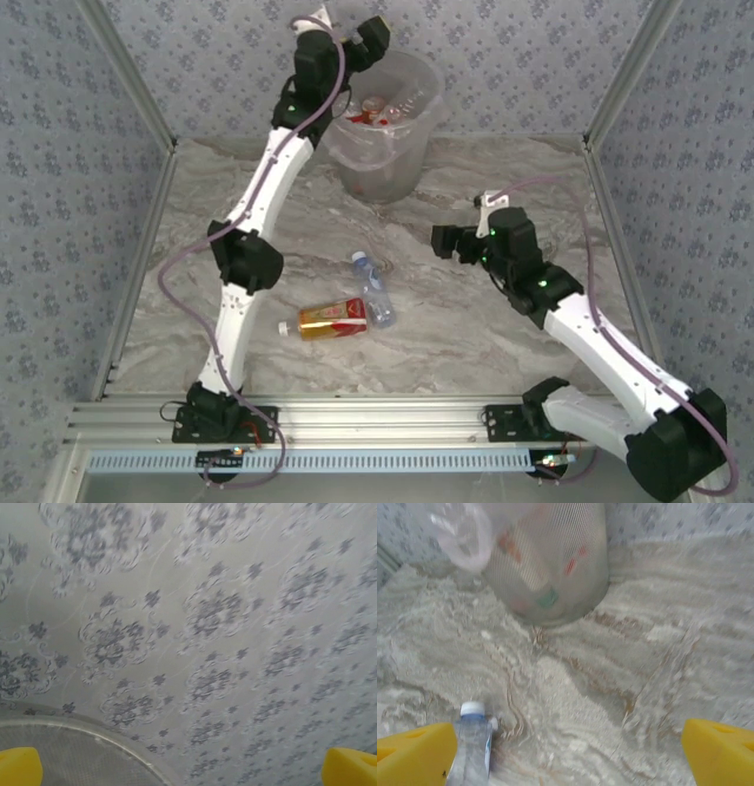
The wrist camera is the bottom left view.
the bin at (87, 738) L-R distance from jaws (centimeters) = 8.1 left
